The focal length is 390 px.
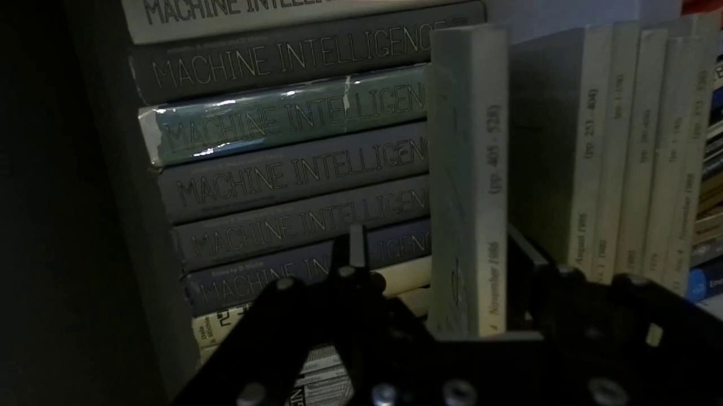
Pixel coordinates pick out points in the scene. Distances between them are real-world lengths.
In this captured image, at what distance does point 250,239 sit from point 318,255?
0.06m

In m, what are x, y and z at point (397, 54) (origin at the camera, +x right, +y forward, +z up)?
(0.031, 0.287, 0.109)

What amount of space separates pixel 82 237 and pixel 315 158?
24.0 centimetres

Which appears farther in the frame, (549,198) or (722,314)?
(722,314)

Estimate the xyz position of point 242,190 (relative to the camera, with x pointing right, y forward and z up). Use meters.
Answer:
(-0.085, 0.289, 0.009)

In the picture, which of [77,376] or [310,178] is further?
[77,376]

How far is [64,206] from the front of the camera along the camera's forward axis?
1.098ft

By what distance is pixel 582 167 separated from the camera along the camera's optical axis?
0.15m

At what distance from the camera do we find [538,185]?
6.72 inches

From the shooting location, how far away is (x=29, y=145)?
301 millimetres

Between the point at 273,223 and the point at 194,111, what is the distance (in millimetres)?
99

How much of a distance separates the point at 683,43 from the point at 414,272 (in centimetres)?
24.1

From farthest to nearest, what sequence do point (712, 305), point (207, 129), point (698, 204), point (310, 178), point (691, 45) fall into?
point (712, 305), point (698, 204), point (310, 178), point (207, 129), point (691, 45)

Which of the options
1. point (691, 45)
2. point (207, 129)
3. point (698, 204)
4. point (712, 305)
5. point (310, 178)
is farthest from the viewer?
point (712, 305)

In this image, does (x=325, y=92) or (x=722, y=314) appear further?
(x=722, y=314)

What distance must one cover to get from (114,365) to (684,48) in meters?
0.49

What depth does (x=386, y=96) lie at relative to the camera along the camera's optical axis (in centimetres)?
28.9

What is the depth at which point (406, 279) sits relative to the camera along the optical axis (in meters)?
0.34

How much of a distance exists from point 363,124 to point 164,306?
350mm

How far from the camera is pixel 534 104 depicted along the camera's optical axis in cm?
16.5

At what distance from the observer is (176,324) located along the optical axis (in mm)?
478

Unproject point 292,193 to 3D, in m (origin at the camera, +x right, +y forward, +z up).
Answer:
(-0.048, 0.298, 0.007)

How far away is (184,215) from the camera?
28.7cm
